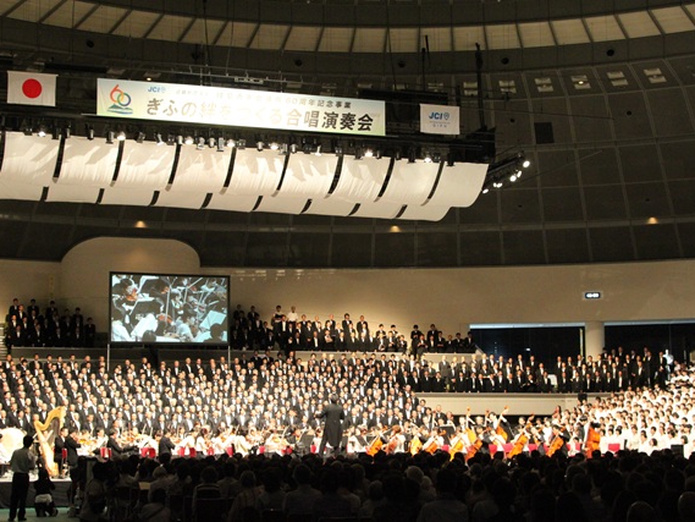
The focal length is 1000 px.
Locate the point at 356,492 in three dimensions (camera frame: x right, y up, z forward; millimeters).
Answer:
(86, -2324, 10109)

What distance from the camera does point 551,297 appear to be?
36183 mm

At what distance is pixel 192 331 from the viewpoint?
30.8 m

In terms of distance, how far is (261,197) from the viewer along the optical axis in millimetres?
26204

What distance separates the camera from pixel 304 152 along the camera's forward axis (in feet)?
81.1

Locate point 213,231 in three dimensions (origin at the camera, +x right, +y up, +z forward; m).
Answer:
(-4.85, 1.06, 36.25)

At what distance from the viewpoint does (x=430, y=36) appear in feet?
98.5

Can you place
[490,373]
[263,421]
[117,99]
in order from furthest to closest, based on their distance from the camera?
[490,373] → [263,421] → [117,99]

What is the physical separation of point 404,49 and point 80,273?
1325cm

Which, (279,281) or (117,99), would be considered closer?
(117,99)

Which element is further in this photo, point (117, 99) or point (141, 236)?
point (141, 236)

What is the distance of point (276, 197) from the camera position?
84.5ft

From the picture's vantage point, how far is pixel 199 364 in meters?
29.3

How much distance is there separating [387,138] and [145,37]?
8860 millimetres

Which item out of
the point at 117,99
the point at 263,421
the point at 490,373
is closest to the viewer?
the point at 117,99

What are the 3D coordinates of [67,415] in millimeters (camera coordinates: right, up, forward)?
(-6931, -3814, 24895)

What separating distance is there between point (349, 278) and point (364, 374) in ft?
21.9

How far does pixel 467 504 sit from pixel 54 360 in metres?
24.1

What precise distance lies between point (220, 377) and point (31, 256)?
9.08 meters

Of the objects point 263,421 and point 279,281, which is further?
point 279,281

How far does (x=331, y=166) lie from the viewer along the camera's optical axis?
985 inches

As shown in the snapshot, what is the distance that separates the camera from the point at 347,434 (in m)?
25.1

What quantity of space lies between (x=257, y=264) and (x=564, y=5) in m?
14.6
